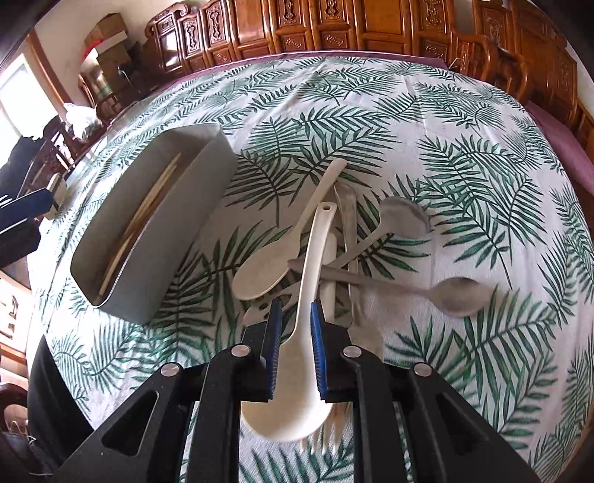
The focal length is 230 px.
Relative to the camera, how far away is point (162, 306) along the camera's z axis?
17.0cm

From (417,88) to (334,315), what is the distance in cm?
39.3

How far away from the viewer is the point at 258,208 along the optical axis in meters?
0.202

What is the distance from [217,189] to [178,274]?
0.295 feet

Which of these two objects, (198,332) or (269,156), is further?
(269,156)

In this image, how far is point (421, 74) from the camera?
12.82 inches

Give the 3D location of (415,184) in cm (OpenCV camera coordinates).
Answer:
(10.8, -5.3, 18.6)

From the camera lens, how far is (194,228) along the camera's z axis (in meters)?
0.194

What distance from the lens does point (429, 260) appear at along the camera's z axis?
0.489ft

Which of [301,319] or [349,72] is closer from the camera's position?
[301,319]

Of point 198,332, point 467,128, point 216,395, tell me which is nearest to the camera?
point 216,395

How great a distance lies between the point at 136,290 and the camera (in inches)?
5.58

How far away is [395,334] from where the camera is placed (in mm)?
129

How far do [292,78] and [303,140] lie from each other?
9.32 inches

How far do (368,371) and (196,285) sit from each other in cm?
15.3

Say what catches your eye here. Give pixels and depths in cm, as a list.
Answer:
- white ladle-like spoon [297, 357]: 12.1 cm
- cream spoon [282, 245]: 17.0 cm
- palm-leaf cloth [446, 148]: 20.4 cm
- fork [338, 423]: 10.6 cm
- grey rectangular bin [155, 238]: 15.3 cm

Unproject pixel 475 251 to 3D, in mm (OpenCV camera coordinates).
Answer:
(144, 6, 143)

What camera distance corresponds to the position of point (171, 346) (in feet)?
0.491
